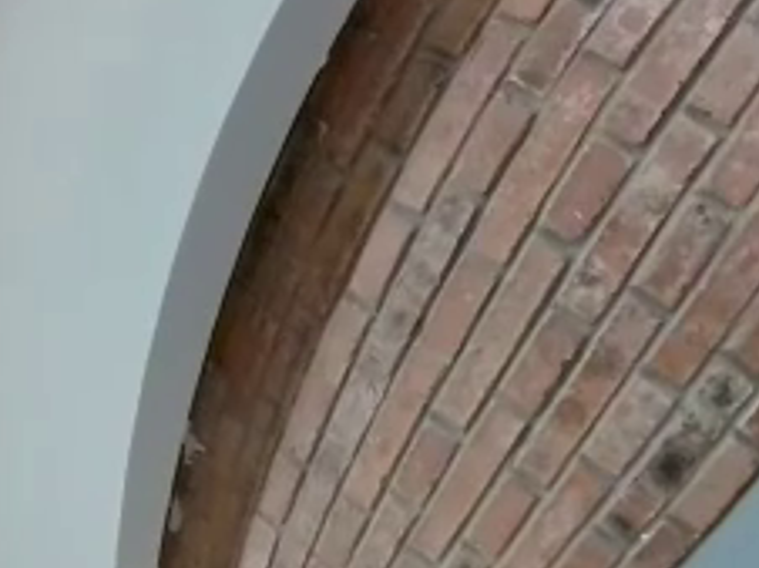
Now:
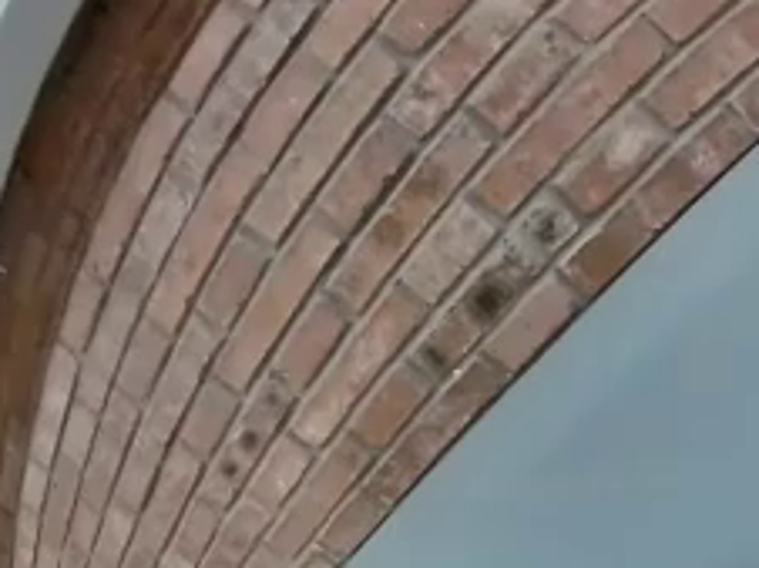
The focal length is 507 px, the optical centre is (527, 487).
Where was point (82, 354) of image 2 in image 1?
[281, 525]
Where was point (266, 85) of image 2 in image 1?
[440, 284]
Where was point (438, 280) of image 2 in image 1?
[621, 453]
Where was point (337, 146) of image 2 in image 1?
[514, 336]
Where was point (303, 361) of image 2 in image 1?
[495, 533]
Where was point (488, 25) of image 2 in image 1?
[641, 205]
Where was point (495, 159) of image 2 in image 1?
[665, 334]
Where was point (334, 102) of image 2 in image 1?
[506, 296]
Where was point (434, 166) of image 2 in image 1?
[608, 347]
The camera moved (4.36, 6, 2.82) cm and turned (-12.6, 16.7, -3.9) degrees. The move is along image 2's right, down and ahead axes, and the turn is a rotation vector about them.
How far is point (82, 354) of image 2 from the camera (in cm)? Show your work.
Same point in image 1: (281, 525)
Lens distortion: too large to triangulate
Estimated depth: about 54.5 cm
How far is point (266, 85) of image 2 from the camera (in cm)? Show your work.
Same point in image 1: (440, 284)
Lens distortion: too large to triangulate
Estimated depth: about 40.2 cm
